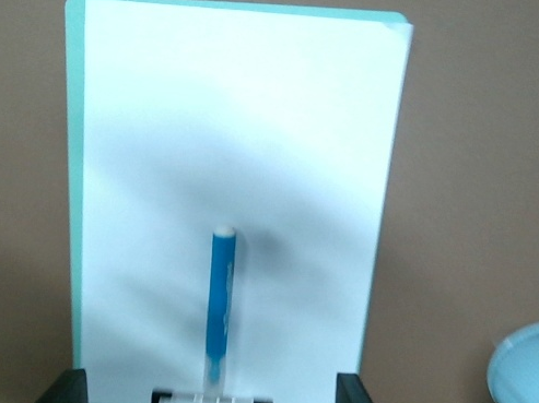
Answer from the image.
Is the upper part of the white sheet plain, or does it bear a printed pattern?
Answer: The upper part of the white sheet is plain, with no printed pattern.
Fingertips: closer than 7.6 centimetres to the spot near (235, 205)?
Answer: no
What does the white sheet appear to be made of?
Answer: The white sheet appears to be made of paper.
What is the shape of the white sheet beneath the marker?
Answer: Rectangular
